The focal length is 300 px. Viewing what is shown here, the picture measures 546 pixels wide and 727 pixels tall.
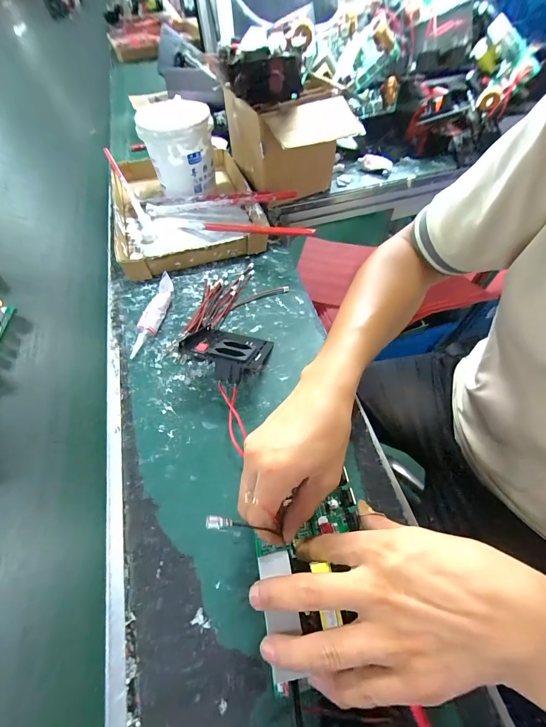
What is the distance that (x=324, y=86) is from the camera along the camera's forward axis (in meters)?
0.49

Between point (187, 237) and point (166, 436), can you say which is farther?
point (187, 237)

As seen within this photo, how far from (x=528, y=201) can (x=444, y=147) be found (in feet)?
1.73

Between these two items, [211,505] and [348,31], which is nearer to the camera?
[211,505]

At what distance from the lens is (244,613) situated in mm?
250

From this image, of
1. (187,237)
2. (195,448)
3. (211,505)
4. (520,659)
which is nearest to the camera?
(520,659)

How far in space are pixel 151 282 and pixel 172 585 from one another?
389 mm

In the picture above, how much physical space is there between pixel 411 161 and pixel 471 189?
42.5cm

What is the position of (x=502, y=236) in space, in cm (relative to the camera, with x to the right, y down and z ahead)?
(20.3, -11.2, 26.4)

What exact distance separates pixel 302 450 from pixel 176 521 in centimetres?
16.4

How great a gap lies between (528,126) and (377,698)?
0.40m

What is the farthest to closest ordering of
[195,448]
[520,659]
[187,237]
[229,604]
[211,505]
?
[187,237] → [195,448] → [211,505] → [229,604] → [520,659]

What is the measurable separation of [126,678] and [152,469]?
15.9cm

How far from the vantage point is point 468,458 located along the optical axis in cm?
42.3

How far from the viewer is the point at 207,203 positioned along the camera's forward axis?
52.5 cm

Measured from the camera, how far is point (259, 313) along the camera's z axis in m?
0.42

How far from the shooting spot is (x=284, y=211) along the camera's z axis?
1.861ft

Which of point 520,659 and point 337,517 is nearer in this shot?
point 520,659

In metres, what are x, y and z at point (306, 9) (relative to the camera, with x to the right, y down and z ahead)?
(0.062, -0.664, 0.559)

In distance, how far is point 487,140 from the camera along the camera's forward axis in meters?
0.56

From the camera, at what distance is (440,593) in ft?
0.55

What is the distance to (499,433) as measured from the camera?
0.34 m

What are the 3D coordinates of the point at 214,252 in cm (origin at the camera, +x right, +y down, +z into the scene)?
(-9.1, -17.3, 46.5)
